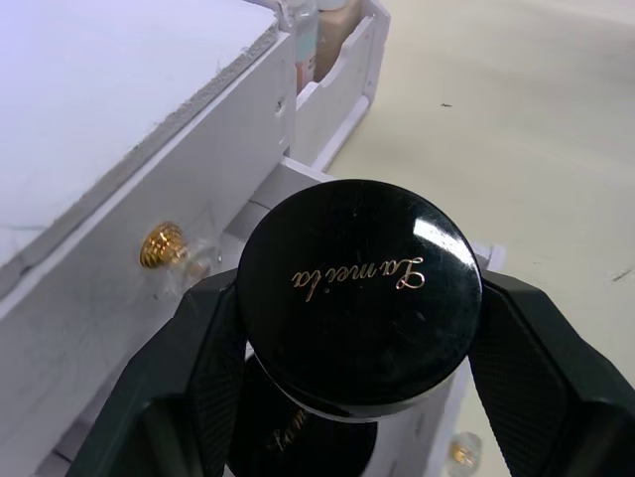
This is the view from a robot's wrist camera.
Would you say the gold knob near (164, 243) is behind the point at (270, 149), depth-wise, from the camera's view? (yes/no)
No

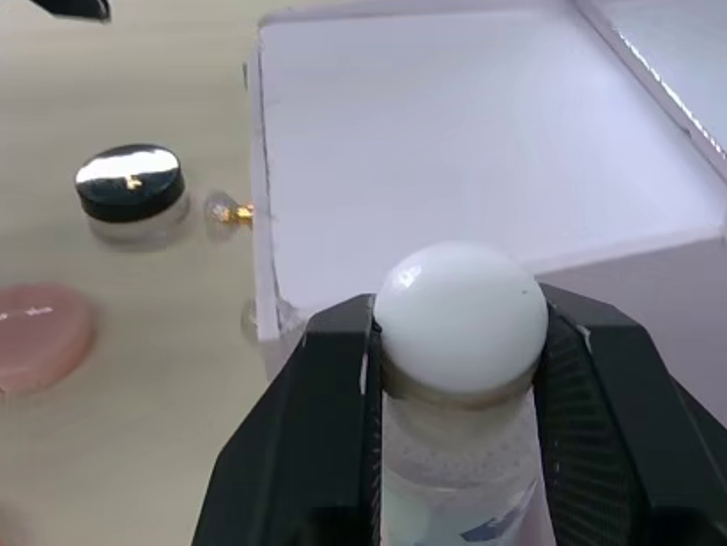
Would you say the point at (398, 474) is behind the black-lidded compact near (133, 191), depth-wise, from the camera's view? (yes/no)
No

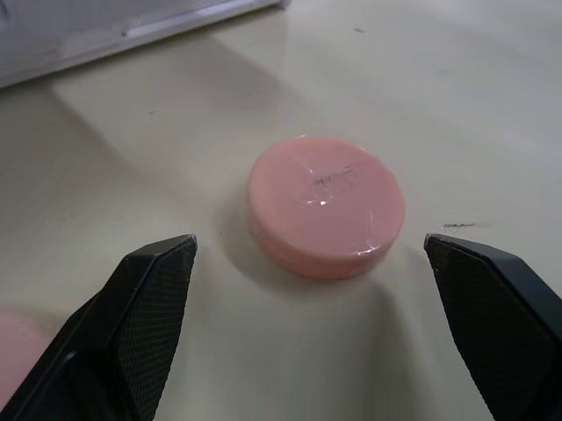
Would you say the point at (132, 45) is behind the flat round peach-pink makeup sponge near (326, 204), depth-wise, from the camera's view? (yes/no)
Yes

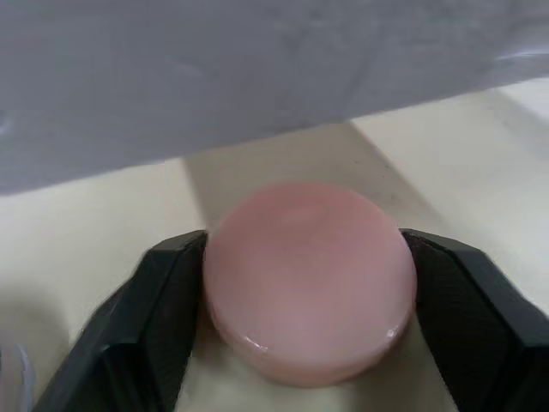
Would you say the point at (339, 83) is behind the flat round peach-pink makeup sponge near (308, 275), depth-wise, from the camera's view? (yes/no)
Yes

